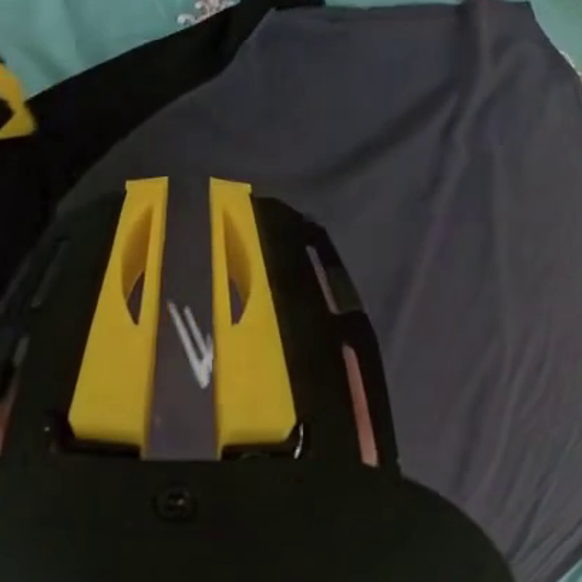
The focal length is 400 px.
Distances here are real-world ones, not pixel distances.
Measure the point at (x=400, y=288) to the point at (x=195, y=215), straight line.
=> about 173 millimetres
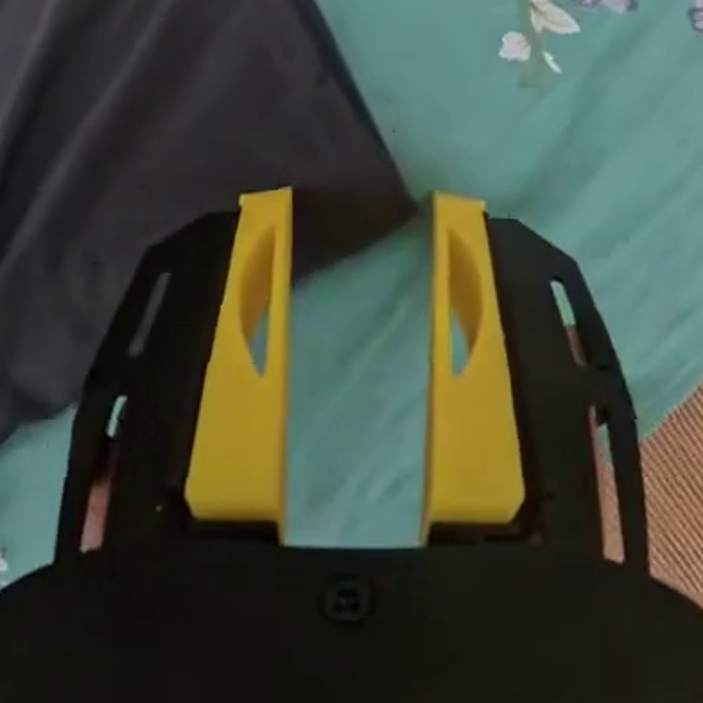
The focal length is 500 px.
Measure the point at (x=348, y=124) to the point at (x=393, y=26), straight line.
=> about 50 millimetres
